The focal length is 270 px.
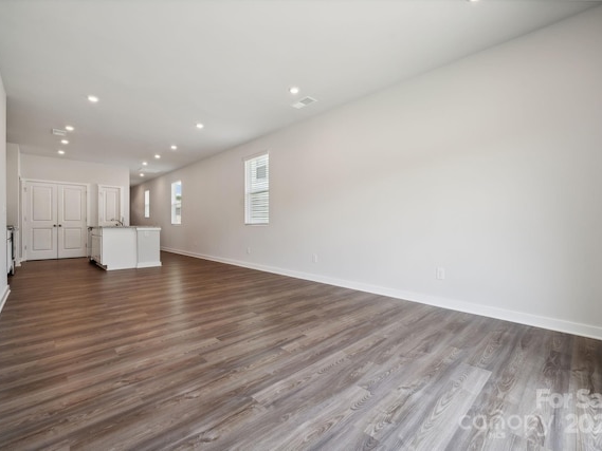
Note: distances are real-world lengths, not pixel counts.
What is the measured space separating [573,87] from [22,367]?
4689mm

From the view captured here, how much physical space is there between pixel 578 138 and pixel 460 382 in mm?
2300

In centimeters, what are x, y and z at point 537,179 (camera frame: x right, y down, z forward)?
(218, -43, 245)

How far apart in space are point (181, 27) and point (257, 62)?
811 mm

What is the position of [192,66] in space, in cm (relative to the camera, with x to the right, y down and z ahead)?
(-123, -181, 312)

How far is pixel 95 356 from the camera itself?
194 centimetres

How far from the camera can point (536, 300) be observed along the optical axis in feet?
8.06

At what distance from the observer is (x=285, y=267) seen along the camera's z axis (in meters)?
5.01

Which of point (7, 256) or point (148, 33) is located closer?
point (148, 33)

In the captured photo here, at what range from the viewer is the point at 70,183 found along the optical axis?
7.60m

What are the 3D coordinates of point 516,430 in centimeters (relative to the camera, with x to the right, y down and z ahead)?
(99, 94, 123)

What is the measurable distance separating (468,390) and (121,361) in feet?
7.18

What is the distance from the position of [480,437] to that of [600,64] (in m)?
3.00

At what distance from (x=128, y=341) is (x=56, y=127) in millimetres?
5035

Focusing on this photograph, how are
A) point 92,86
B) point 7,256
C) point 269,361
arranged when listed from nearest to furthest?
point 269,361 → point 92,86 → point 7,256

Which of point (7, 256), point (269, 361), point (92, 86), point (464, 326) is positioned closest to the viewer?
point (269, 361)

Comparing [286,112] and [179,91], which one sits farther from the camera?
[286,112]

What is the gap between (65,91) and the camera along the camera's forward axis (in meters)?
3.70

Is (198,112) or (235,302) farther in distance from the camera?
(198,112)

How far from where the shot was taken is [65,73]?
3.27m

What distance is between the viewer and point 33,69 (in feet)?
10.5

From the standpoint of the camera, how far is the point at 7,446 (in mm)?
1150

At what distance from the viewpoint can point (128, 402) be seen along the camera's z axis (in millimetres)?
1432
